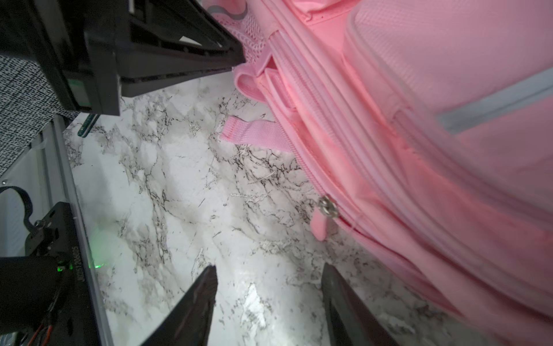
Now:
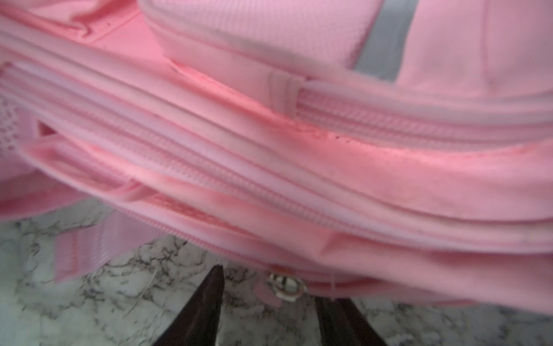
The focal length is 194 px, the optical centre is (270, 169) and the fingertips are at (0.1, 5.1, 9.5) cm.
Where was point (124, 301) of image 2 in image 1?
[251, 176]
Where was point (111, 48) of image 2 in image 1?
[316, 32]
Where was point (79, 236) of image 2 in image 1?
[237, 122]
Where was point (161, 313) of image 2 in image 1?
[265, 195]
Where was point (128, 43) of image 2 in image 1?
[327, 34]
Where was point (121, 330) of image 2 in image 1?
[244, 188]
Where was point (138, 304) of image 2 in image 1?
[256, 182]
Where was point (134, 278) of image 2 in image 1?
[260, 169]
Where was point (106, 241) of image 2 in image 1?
[249, 133]
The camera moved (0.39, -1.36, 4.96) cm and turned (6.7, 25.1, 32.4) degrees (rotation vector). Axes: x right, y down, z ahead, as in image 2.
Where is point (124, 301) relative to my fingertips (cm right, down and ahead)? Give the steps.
Match in image 1: (251, 176)
Lens distortion: small, but non-square pixels can throw off triangulation
Estimated depth ≈ 10.9 cm
Right of the camera ≈ -8.2 cm
Down from the camera ≈ 6.9 cm
From the fingertips = (right, down, depth) - fingertips = (-8.2, 6.9, 10.9) - (0.1, 5.1, 9.5) = (-8.3, 1.8, 1.4) cm
If I closed now, would that point be between the fingertips? no
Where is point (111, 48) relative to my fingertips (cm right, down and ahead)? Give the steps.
Match in image 1: (316, 32)
Lens distortion: small, but non-square pixels can throw off triangulation
Estimated depth ≈ 8.6 cm
Right of the camera ≈ -7.1 cm
Down from the camera ≈ -5.0 cm
From the fingertips = (right, down, depth) - fingertips = (-7.1, -5.0, 8.6) - (0.1, 5.1, 9.5) = (-7.2, -10.1, -0.9) cm
If I closed now, would that point be between the fingertips? no
